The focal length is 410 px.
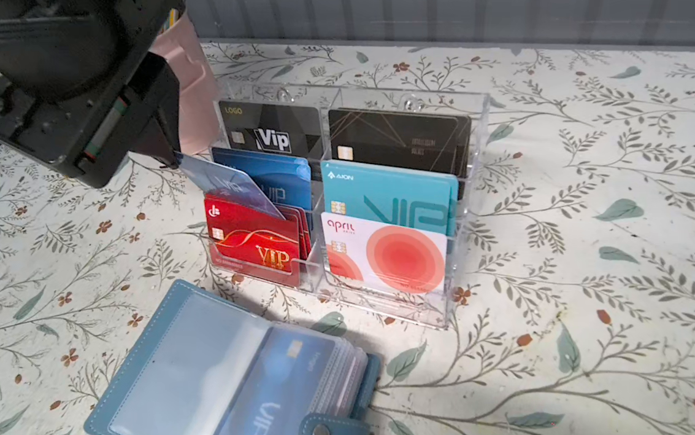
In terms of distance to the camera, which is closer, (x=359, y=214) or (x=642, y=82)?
(x=359, y=214)

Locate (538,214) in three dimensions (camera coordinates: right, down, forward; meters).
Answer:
(0.143, -0.001, 0.320)

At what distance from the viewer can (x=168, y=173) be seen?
442 mm

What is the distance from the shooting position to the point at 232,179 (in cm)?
28.4

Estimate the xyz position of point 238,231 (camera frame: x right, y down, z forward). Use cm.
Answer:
(-8.6, 1.1, 32.0)

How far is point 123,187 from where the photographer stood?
442 millimetres

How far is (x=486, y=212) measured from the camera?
12.99 inches

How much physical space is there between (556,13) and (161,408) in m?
0.520

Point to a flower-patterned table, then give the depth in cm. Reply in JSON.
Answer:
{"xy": [657, 217], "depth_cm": 29.9}

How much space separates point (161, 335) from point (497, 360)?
0.217 metres

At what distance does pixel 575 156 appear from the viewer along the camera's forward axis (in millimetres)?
352

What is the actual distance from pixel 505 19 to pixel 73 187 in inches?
20.57

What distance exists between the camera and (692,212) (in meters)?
0.297

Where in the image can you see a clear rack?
[475, 186]

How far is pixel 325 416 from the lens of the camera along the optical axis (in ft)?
0.695

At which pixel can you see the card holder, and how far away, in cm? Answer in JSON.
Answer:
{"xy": [173, 383], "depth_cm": 24.8}

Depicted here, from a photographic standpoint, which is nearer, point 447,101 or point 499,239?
point 499,239

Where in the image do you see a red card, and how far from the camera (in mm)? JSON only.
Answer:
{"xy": [255, 250], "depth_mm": 318}

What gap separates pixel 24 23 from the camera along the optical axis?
0.153 metres

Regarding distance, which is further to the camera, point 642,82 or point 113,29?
point 642,82

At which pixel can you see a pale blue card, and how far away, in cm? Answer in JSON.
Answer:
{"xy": [226, 184], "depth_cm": 29.2}

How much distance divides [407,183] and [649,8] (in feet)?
1.192
